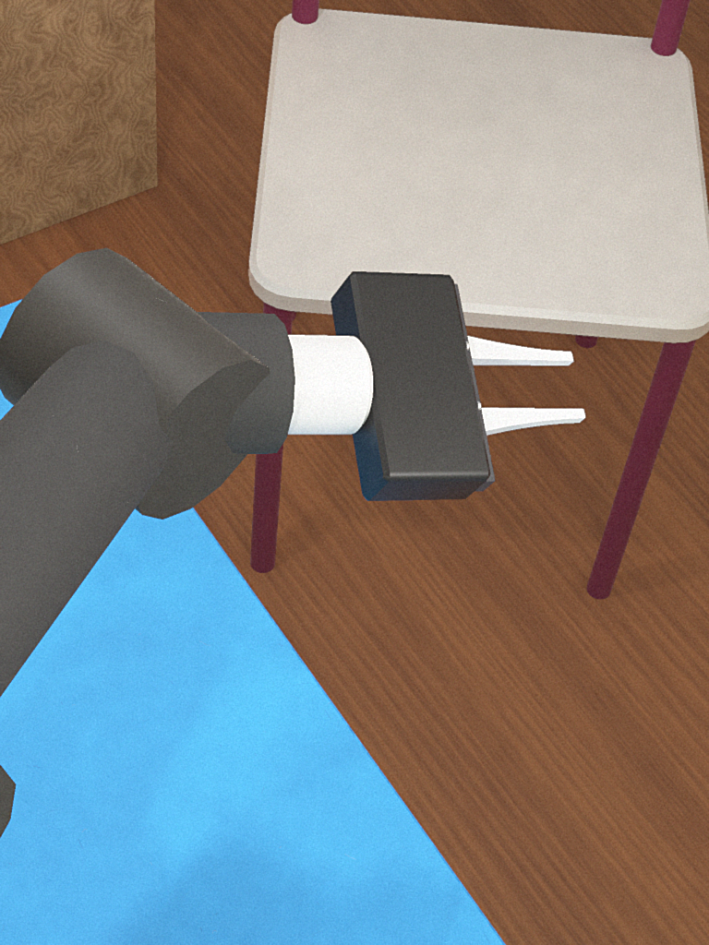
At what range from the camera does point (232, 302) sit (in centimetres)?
223.8

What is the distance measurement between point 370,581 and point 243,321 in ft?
3.758

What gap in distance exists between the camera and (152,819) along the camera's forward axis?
106.6 cm

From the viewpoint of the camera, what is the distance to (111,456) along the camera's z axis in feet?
2.496

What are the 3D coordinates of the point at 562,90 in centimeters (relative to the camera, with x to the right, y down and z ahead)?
(21.3, -39.1, 182.7)

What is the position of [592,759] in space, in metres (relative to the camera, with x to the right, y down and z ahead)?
(0.250, 0.302, 1.875)

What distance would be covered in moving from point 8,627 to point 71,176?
1.659 m

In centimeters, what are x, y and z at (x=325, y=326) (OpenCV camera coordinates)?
(-3.6, -18.3, 222.5)

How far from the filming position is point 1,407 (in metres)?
1.252

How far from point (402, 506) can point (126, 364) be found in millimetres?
1266

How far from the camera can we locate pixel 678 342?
1.665 metres

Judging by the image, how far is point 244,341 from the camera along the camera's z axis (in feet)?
2.806

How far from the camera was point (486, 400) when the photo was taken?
2.170 metres

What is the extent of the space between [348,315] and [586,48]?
1.051 m

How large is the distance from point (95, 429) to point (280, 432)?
0.422ft

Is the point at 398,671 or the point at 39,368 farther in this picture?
the point at 398,671

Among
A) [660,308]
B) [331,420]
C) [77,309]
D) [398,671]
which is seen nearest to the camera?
[77,309]

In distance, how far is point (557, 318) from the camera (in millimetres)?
1636

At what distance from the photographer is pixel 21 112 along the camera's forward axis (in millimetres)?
2124

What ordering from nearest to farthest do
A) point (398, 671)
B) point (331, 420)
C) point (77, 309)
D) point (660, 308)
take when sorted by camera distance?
point (77, 309), point (331, 420), point (660, 308), point (398, 671)

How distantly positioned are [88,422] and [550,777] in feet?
3.904

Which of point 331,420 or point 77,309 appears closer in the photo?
point 77,309
